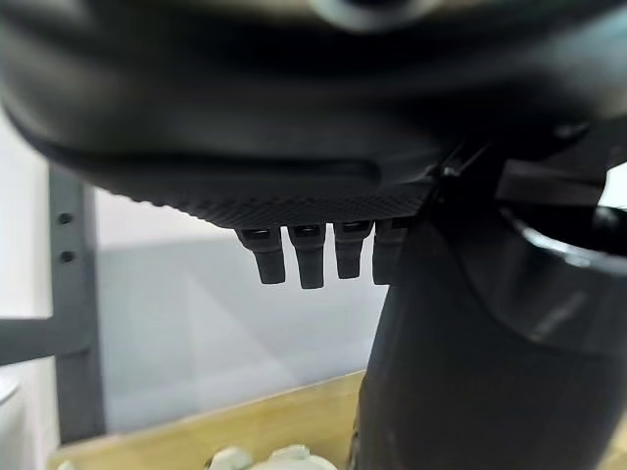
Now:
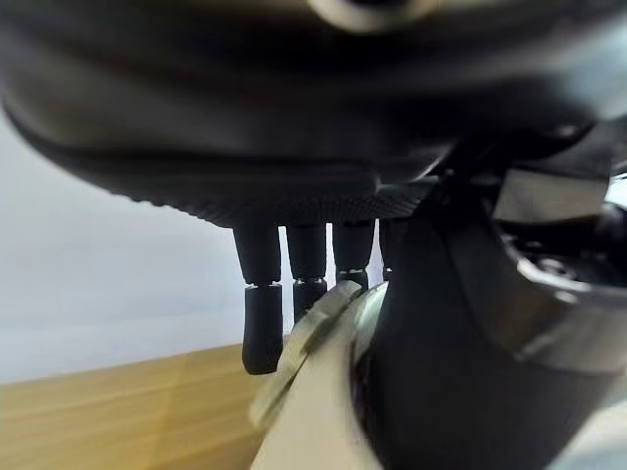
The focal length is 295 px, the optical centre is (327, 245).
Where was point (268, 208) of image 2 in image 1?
on the gripper
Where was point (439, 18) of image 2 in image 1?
on the gripper
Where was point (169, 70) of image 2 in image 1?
on the gripper
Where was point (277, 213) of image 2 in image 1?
on the gripper
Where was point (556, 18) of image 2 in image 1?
on the gripper
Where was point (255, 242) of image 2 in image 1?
on the gripper
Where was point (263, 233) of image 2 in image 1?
on the gripper
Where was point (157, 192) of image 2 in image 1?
on the gripper
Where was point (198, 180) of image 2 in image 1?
on the gripper
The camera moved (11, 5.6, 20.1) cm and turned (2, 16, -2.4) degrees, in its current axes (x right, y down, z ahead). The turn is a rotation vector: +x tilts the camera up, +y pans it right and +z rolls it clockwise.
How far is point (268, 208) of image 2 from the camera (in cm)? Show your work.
Same point in image 1: it moves with the camera, so can't triangulate
Depth by eye ≈ 7.9 cm
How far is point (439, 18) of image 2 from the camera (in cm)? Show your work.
Same point in image 1: it moves with the camera, so can't triangulate
Depth by eye ≈ 4.2 cm
